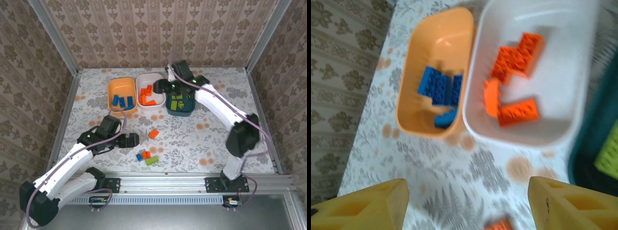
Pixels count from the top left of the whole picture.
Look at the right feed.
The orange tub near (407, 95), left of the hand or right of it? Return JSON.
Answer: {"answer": "left"}
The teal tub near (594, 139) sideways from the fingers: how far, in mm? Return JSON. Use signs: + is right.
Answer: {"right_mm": 171}
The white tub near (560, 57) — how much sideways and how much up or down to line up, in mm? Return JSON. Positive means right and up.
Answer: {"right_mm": 150, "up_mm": 30}
